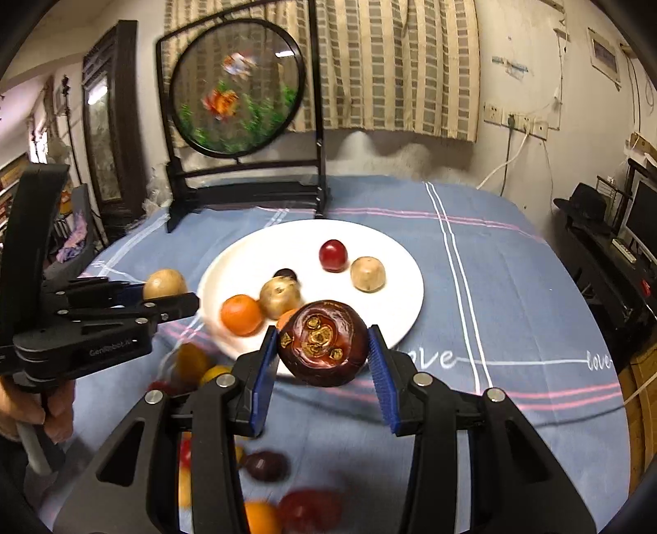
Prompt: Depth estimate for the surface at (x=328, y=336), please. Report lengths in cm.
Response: 10.6

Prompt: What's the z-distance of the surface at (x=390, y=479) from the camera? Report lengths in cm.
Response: 13.1

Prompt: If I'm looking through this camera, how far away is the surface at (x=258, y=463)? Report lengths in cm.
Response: 13.4

